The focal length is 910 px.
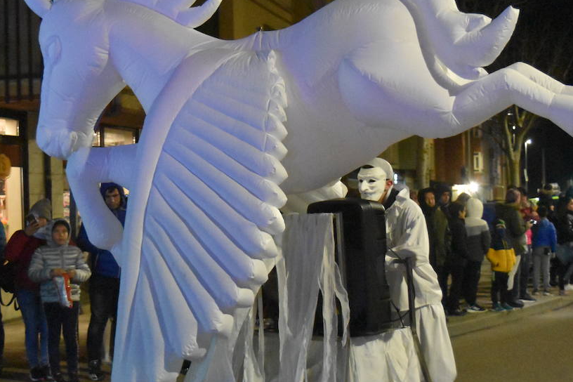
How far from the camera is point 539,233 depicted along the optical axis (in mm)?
14662

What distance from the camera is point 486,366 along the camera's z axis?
29.7ft

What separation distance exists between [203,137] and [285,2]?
17518 mm

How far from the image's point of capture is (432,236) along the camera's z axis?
1226cm

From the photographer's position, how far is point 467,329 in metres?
11.6

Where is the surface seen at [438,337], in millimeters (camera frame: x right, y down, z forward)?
(890, 861, 5393)

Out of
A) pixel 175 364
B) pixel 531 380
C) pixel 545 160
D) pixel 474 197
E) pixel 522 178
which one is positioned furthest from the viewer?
pixel 545 160

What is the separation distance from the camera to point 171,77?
4.57 metres

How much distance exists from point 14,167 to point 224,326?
31.5 ft

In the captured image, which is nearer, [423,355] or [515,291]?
[423,355]

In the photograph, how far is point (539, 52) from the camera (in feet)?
89.7

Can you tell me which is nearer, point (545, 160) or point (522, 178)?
point (522, 178)

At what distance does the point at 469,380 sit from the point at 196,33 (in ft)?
15.8

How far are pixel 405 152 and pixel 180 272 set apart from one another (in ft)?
92.8

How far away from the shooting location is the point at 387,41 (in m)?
4.25

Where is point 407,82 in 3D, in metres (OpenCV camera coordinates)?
(0.54, -0.49, 4.17)

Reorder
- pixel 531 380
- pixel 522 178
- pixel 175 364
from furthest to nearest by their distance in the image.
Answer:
pixel 522 178, pixel 531 380, pixel 175 364

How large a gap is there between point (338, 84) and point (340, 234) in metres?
0.88

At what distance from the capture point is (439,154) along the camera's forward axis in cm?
3699

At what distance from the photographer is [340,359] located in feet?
15.7

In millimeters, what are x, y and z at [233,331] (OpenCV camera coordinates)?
(-244, 646, 4171)

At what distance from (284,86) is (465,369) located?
5.36 meters

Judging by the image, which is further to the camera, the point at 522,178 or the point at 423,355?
the point at 522,178
